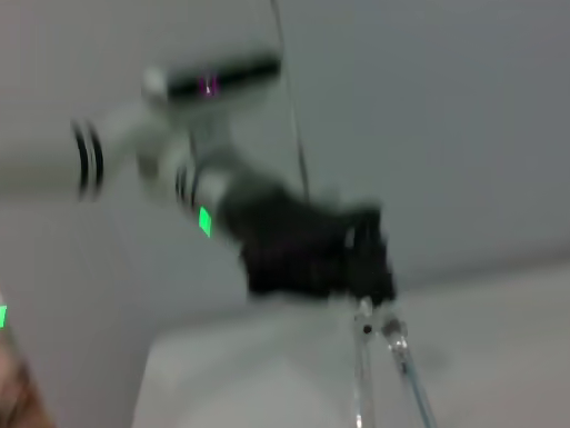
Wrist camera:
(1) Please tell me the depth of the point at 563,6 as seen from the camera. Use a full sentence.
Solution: Looking through the camera, the point at 563,6 is about 72.6 centimeters away.
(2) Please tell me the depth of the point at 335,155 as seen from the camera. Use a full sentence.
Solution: Looking through the camera, the point at 335,155 is about 77.2 centimeters away.
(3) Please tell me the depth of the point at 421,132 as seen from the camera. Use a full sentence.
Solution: Looking through the camera, the point at 421,132 is about 76.9 centimeters away.
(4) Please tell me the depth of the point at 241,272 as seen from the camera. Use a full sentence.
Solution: Looking through the camera, the point at 241,272 is about 82.8 centimeters away.
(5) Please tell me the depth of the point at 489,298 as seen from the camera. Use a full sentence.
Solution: Looking through the camera, the point at 489,298 is about 77.7 centimeters away.
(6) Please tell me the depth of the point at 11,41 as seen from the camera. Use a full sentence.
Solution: Looking through the camera, the point at 11,41 is about 68.9 centimeters away.
